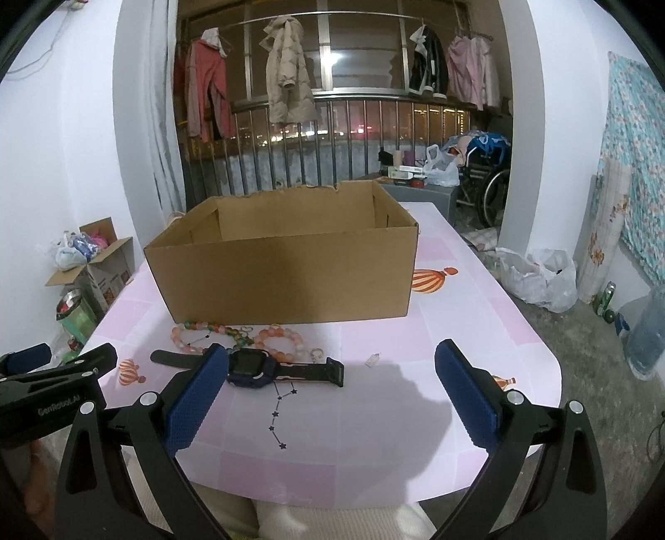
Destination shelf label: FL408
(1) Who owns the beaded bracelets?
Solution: The photo can't show who owns the bracelets.
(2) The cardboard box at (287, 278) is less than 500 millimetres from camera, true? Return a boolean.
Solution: True
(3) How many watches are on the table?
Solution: There is one watch on the table.
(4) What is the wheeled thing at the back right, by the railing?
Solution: It looks like a wheelchair.
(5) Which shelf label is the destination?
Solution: FL408
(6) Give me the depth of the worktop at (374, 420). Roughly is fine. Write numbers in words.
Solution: One hundred eighty-six millimetres
